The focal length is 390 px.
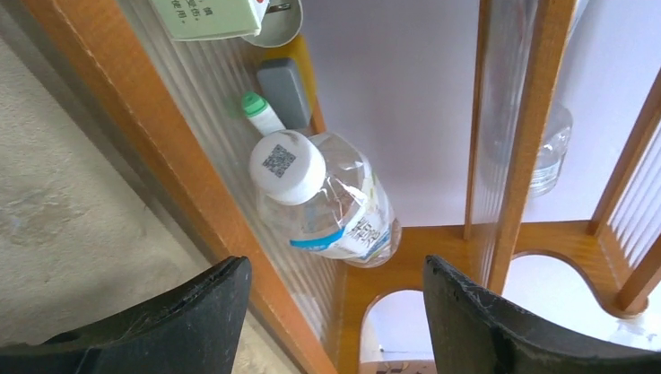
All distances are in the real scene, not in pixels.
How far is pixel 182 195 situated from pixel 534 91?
13.8 centimetres

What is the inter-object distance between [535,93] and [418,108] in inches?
10.21

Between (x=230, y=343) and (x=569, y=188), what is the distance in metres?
0.43

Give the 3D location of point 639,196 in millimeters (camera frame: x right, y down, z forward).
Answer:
(264, 8, 311)

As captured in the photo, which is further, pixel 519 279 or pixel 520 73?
pixel 519 279

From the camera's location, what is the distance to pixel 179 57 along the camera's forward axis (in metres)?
0.16

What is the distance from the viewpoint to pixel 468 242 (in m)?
0.41

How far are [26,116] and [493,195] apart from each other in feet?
0.73

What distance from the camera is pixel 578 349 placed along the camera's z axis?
0.06 metres

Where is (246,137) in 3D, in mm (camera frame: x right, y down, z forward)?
(-45, -26, 210)

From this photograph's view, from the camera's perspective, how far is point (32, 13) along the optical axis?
3.88 inches

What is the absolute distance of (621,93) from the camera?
0.35 m

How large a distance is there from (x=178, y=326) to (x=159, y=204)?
0.09 meters

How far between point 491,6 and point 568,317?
622mm

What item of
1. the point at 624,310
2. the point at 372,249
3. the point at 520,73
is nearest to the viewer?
the point at 520,73

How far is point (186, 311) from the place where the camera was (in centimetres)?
9.2

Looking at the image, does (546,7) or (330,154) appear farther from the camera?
(330,154)

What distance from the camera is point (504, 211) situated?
19.7cm

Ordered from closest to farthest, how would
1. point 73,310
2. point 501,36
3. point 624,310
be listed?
1. point 73,310
2. point 501,36
3. point 624,310

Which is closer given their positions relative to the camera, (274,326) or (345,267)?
(274,326)

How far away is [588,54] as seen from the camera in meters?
0.33

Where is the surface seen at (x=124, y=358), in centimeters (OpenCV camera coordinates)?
(-3.5, 2.9, 6.7)

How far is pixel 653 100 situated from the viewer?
0.921ft
